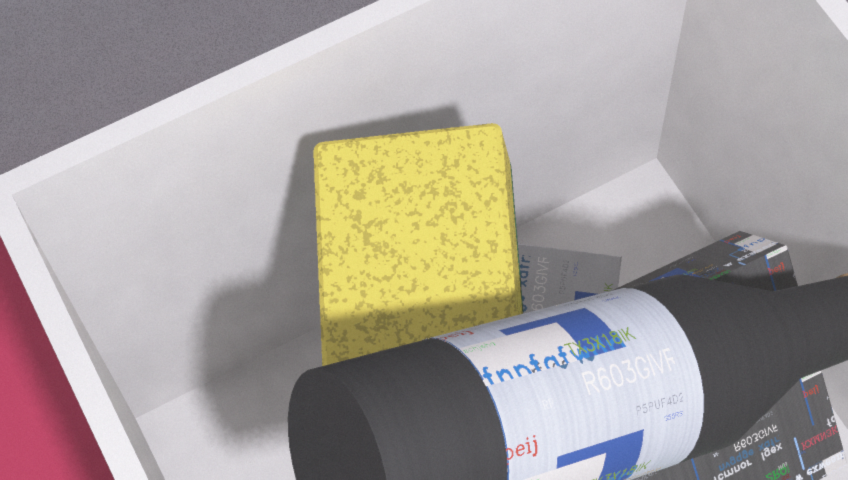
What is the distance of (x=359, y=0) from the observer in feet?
6.062

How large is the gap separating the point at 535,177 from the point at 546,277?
67 millimetres

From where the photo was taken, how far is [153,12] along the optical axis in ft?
6.070

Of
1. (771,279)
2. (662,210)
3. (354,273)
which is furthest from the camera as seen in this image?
(662,210)

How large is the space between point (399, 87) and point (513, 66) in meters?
0.056

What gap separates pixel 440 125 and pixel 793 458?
0.632ft

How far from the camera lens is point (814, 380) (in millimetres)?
617

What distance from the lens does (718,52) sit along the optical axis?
66.9 centimetres

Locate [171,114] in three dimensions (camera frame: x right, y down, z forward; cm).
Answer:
(-8.8, -4.4, 56.0)

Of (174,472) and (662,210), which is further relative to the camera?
(662,210)

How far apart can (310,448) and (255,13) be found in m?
1.410

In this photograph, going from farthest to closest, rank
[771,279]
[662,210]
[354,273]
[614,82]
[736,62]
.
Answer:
[662,210] → [614,82] → [736,62] → [771,279] → [354,273]

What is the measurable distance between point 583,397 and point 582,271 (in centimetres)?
21.9

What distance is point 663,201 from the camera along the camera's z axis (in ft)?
2.568

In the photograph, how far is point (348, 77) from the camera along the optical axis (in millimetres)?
593

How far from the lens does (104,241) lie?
60.2 centimetres

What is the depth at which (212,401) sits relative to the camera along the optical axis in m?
0.744

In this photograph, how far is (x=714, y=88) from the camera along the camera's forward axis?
69.0cm

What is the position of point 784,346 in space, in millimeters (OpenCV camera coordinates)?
(119, 35, 528)

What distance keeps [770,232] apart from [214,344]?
251mm

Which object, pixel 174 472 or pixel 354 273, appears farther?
pixel 174 472

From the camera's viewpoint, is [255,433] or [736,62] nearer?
[736,62]

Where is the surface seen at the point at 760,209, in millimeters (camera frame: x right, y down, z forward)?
(147, -13, 704)
